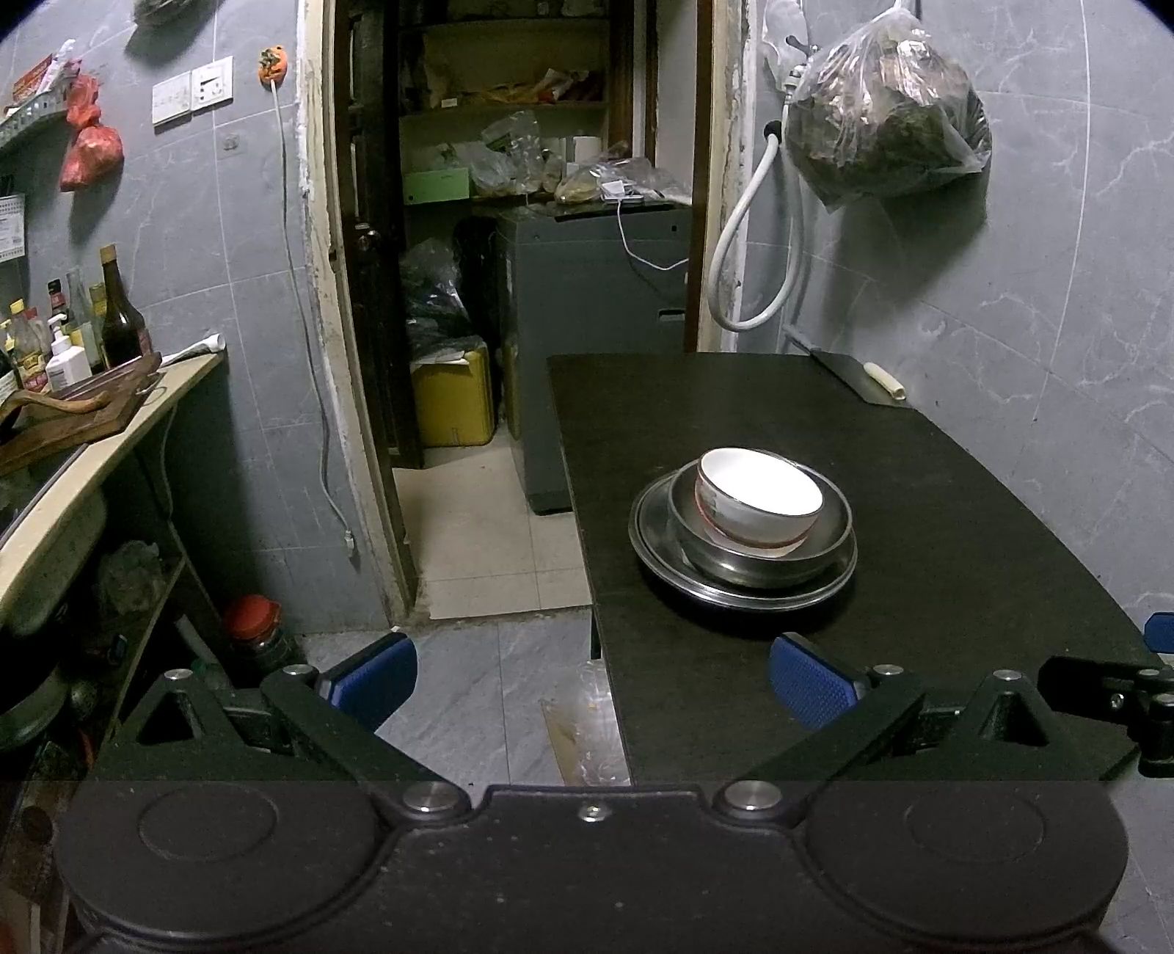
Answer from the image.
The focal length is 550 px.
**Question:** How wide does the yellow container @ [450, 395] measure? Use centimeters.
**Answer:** Roughly 26.9 centimeters.

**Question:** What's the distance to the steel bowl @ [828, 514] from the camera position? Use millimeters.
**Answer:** Roughly 355 millimeters.

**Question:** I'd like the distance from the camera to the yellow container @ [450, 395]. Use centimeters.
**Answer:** 181.0 centimeters from the camera.

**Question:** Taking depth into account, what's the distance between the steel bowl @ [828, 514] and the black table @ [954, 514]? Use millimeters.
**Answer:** ~207 millimeters

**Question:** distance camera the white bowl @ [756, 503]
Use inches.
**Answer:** Maybe 12.9 inches.

